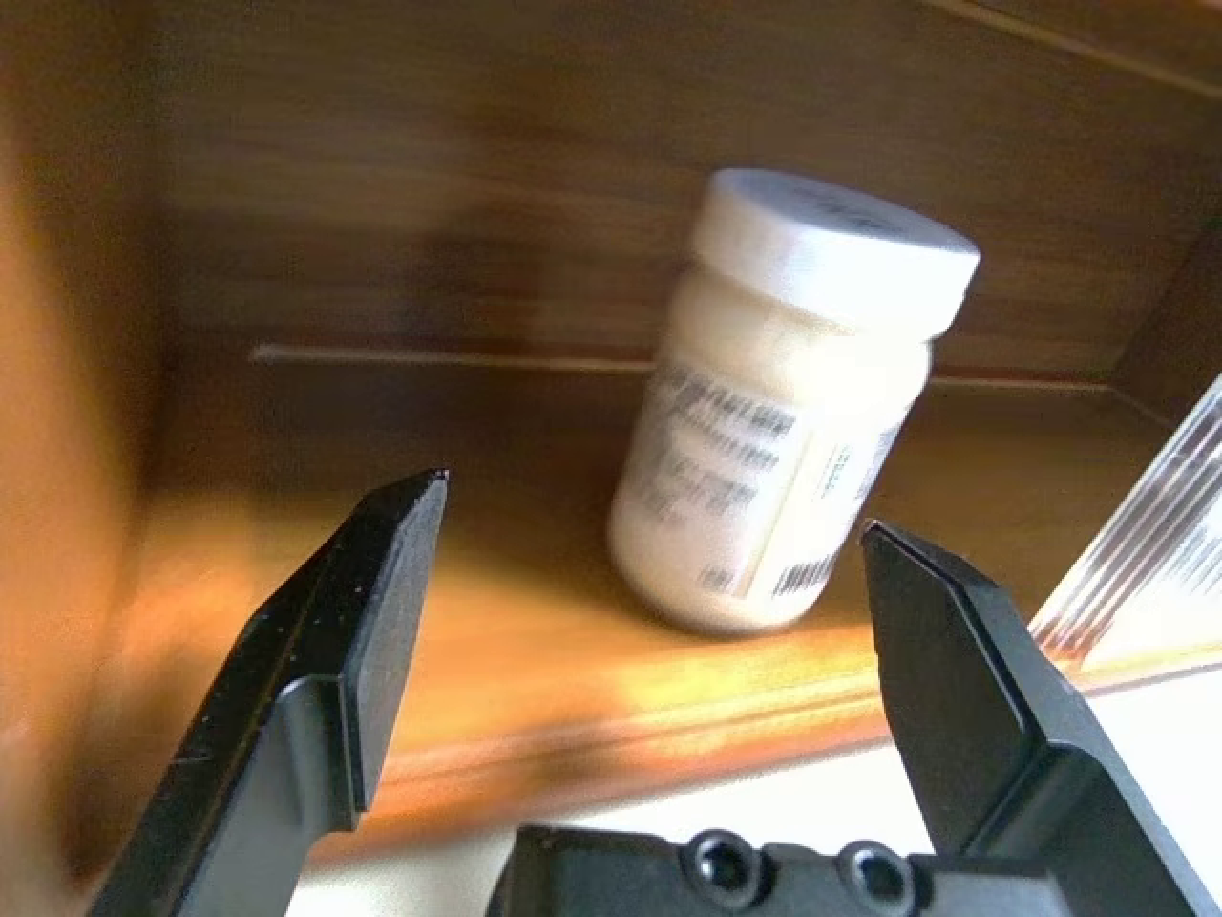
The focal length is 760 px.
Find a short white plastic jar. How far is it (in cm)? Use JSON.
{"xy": [795, 400], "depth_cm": 13.6}
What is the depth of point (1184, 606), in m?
0.190
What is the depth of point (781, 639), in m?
0.170
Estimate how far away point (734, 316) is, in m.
0.137
